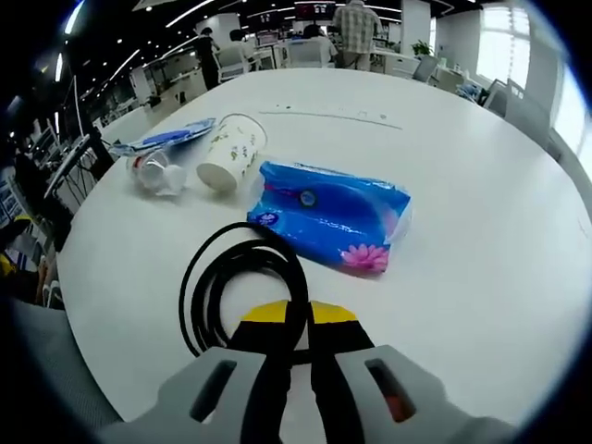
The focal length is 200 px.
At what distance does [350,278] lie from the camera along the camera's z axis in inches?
5.58

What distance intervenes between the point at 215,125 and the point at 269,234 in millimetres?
329

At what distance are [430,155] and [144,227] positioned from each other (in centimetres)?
41.2

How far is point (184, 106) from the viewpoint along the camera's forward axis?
0.561m

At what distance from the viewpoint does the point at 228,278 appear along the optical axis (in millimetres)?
149

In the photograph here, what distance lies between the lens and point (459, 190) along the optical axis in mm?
186

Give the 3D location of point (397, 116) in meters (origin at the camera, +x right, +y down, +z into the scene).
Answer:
(0.197, -0.206, 0.318)

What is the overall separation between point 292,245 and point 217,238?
0.077 meters

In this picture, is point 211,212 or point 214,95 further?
point 214,95

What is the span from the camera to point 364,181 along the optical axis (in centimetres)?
14.8

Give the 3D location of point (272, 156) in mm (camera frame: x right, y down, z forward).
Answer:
(-36, -83, 251)

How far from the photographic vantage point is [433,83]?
57.81 inches

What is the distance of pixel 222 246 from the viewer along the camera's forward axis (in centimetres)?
17.1

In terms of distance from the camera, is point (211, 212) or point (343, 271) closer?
point (343, 271)

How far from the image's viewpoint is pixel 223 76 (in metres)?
2.126

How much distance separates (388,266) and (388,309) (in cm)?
3.6

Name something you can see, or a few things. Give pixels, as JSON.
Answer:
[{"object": "blue-topped clear packet", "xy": [166, 140]}, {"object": "white table", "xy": [482, 222]}]

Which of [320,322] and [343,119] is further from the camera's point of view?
[343,119]
